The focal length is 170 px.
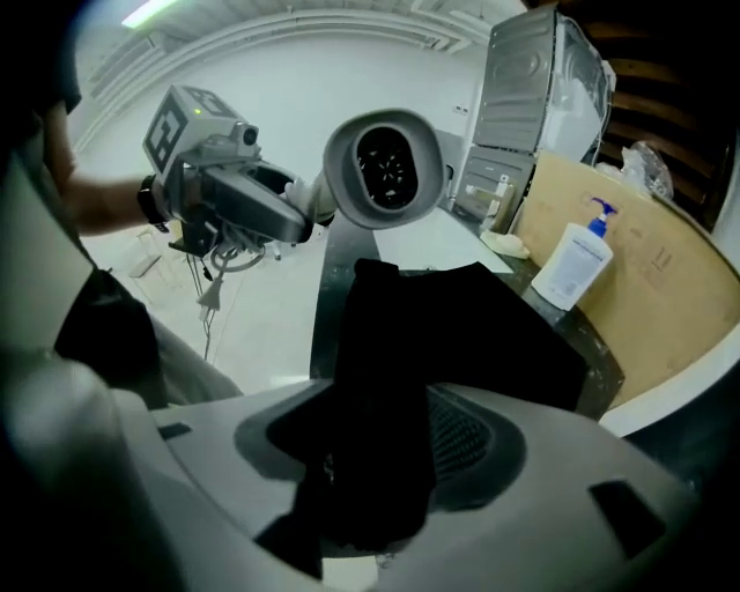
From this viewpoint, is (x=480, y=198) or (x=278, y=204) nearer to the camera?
(x=278, y=204)

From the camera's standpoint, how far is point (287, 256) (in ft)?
5.87

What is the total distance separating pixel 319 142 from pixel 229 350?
7.770 feet

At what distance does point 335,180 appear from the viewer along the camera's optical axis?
0.269 feet

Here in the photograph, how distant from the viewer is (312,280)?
61.99 inches

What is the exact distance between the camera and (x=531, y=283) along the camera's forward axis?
0.28 m

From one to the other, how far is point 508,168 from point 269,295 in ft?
6.00

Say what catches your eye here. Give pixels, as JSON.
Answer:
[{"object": "bag", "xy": [463, 337]}]

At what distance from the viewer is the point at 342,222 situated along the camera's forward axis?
0.37 meters

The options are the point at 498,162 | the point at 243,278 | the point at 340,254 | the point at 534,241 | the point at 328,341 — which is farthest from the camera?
the point at 243,278

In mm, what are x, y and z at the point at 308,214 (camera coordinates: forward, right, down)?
(134, -58, -67)

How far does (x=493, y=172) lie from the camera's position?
695mm

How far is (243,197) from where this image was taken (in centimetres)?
9.6

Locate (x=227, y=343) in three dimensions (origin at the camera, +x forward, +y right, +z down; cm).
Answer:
(100.1, -107.2, 35.6)

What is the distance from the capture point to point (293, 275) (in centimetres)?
158.1

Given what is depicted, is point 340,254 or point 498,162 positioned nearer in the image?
point 340,254

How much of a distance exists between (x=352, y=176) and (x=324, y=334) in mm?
142
